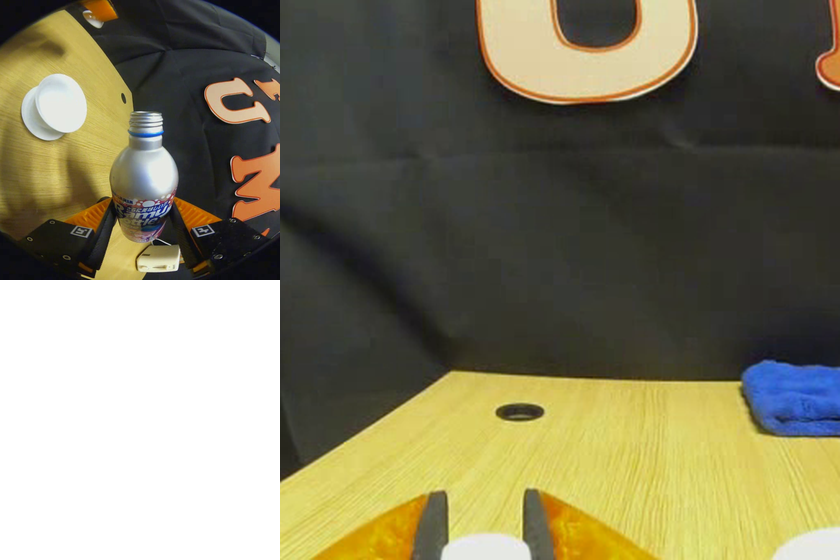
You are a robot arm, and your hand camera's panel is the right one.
camera range to the surface at (784, 330) (cm) = 63.2
more distant: the surface at (543, 479) or the surface at (489, 301) = surface at (489, 301)
3D dist the surface at (387, 500) to the surface at (556, 421) (cm) = 24.6
farther from viewpoint the surface at (387, 500) vs the surface at (396, 176) = surface at (396, 176)
depth of the surface at (556, 421) (cm) = 57.1
